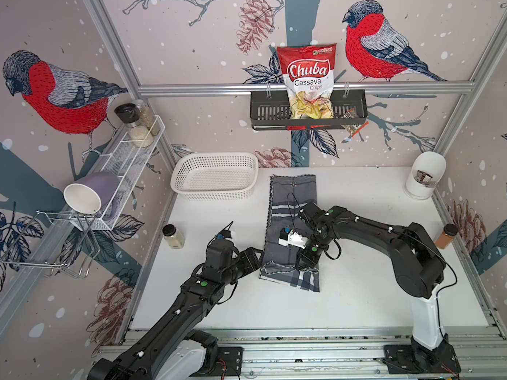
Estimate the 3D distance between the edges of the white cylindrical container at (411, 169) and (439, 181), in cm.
11.7
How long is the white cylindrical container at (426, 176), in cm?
20.1
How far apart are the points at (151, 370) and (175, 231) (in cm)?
55.6
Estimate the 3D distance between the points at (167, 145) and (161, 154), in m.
0.048
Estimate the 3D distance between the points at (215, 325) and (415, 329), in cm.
57.4
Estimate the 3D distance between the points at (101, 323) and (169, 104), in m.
0.779
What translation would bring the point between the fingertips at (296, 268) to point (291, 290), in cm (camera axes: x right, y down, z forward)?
-1.8, 7.2, 0.3
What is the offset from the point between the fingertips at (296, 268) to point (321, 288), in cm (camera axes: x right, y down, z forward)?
8.6, 6.9, 1.2
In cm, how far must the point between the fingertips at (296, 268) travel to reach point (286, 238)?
12.7
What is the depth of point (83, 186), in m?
0.612
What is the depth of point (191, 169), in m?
1.232
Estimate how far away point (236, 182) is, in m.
1.201
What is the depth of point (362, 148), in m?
1.203
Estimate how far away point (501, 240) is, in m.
0.861
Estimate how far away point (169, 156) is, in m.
1.170
